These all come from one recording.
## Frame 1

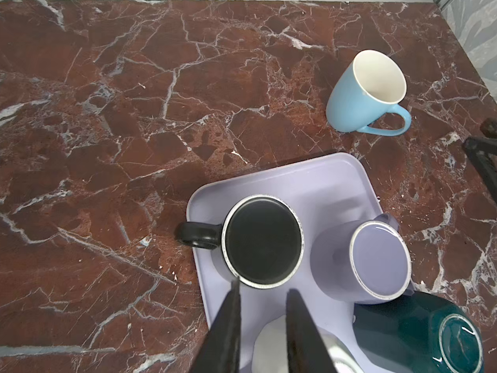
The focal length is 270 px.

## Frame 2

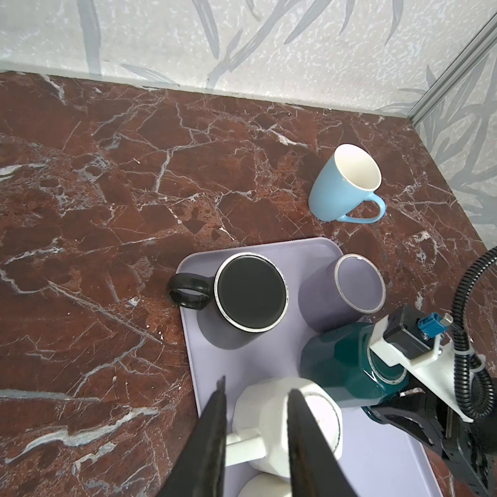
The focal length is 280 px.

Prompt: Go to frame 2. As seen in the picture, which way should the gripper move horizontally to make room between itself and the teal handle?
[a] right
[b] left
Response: b

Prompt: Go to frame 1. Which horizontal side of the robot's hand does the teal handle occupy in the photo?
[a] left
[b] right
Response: b

